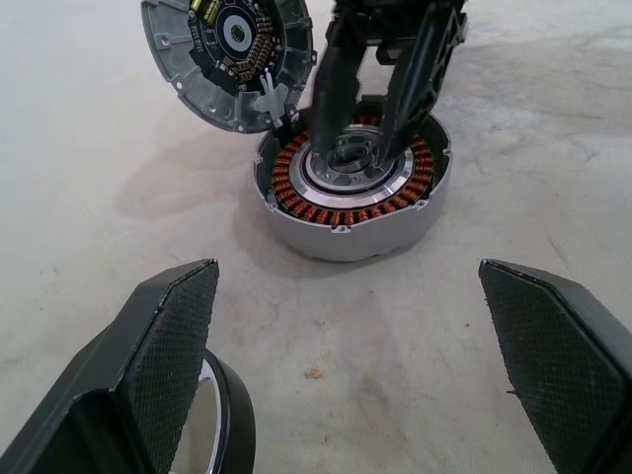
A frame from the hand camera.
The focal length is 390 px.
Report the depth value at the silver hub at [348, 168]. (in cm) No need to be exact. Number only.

16

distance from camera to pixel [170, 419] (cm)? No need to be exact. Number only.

7

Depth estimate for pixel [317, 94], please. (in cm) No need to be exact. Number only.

17

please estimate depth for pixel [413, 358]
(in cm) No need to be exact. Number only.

13

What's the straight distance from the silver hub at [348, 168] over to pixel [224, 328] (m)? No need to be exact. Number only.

0.08

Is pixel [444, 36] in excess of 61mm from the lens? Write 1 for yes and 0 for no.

1

